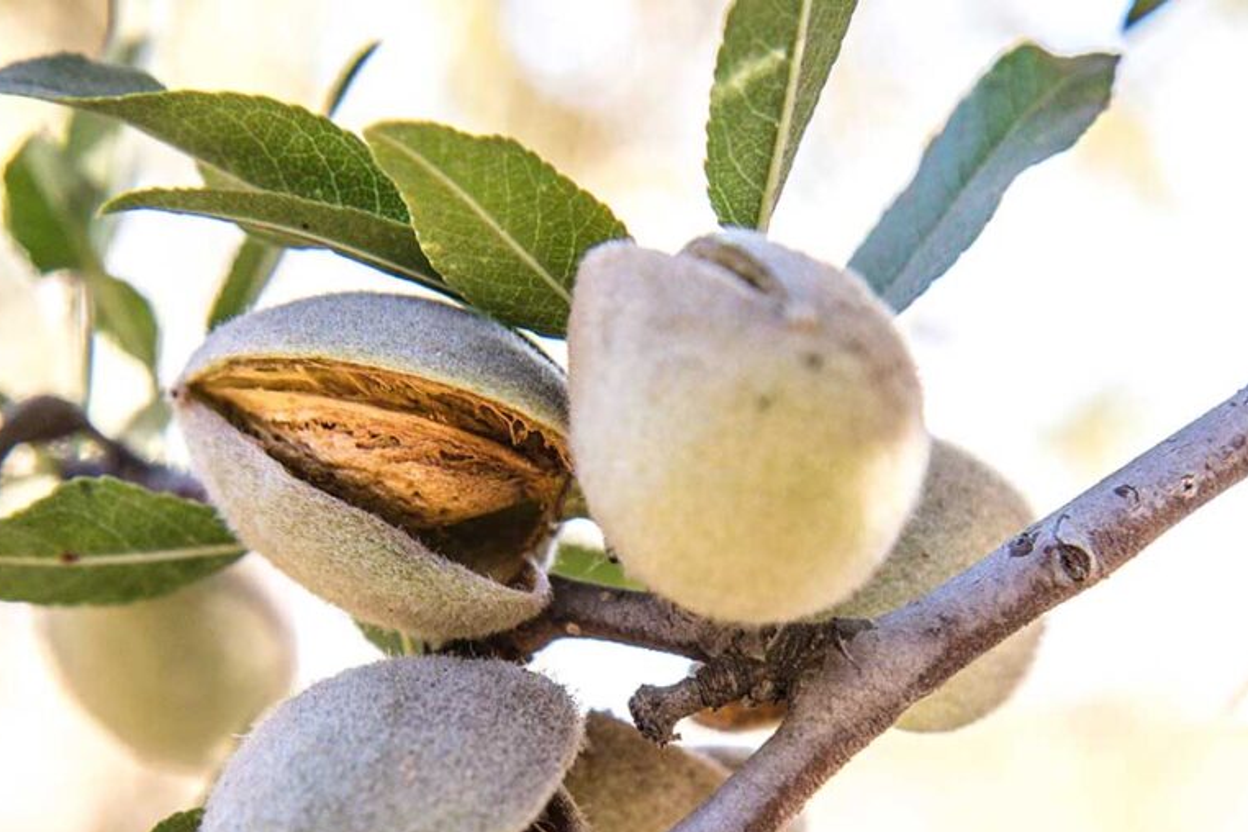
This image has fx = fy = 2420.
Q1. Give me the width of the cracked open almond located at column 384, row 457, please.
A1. 1.1 inches.

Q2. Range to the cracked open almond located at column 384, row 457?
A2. 8.8 inches.

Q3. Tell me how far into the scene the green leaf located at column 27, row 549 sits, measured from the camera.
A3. 9.9 inches.

